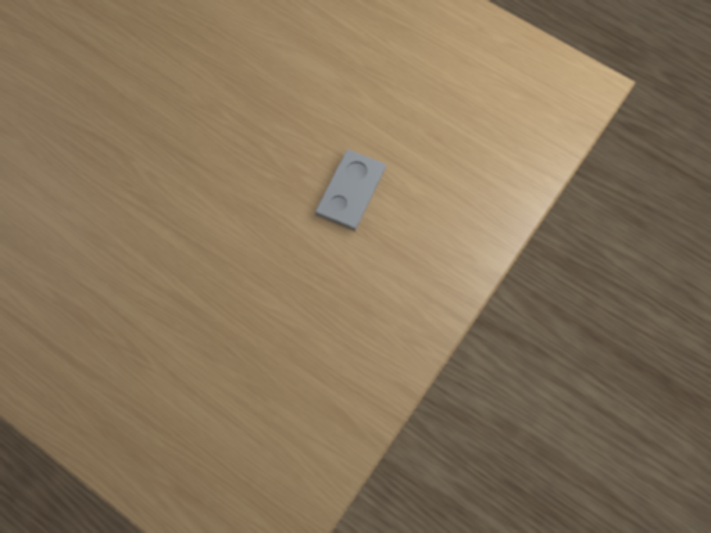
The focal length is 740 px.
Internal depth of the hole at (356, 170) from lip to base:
0.3 cm
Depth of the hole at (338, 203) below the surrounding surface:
0.3 cm
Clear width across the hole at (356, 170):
1.9 cm
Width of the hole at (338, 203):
1.6 cm
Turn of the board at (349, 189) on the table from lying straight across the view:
66°
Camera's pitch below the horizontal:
69°
